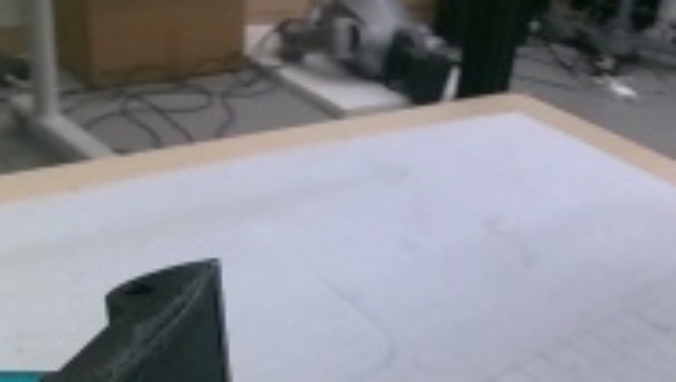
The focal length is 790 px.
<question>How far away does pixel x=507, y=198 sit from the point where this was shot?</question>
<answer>0.544 m.</answer>
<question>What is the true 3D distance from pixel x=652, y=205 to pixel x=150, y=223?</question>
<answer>roughly 0.350 m</answer>
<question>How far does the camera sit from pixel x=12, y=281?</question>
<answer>Looks like 0.401 m.</answer>
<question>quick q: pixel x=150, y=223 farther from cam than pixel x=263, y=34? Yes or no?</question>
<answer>No</answer>
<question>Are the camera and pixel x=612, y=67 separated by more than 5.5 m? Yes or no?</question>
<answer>No</answer>
